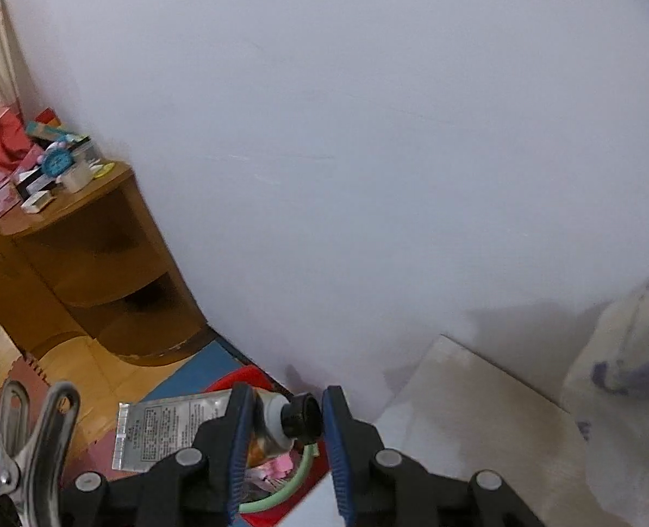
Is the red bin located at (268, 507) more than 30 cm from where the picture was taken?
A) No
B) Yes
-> B) Yes
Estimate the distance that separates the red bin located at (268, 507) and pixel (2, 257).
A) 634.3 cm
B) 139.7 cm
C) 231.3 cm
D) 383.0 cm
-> B) 139.7 cm
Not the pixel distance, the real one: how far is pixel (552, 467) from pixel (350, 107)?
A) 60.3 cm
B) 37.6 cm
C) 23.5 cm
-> B) 37.6 cm
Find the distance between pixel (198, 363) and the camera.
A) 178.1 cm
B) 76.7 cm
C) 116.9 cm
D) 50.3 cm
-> C) 116.9 cm
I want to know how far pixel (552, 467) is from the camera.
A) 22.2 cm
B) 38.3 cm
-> A) 22.2 cm
